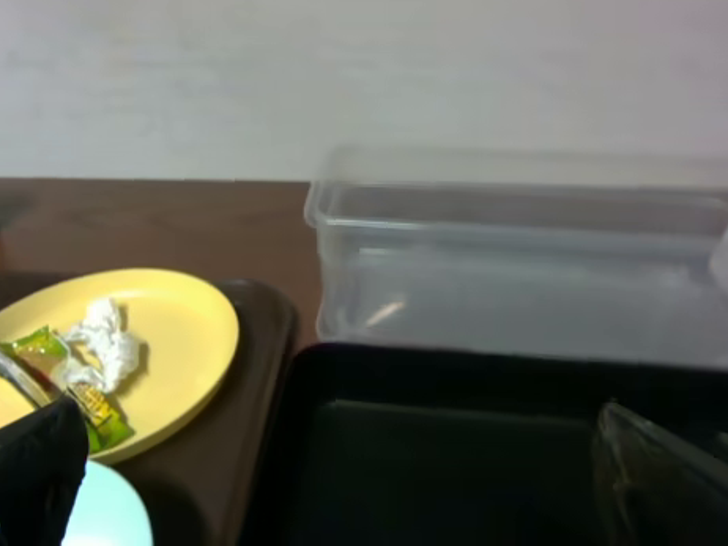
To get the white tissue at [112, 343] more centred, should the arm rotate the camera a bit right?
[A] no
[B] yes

A

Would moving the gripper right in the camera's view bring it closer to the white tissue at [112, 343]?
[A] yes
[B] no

B

